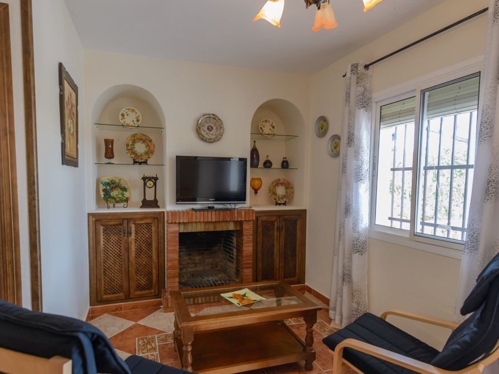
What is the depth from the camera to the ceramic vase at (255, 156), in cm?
353.9
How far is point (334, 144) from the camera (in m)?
3.059
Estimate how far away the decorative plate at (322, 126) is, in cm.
327.0
